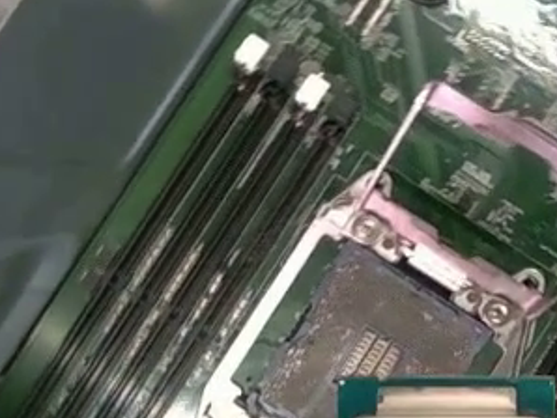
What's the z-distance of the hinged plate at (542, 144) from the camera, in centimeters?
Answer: 21.9
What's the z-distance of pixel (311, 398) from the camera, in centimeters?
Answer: 22.5
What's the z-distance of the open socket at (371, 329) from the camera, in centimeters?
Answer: 22.3
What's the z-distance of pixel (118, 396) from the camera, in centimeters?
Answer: 23.4
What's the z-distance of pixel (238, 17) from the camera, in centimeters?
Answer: 23.0
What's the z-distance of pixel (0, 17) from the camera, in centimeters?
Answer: 12.9
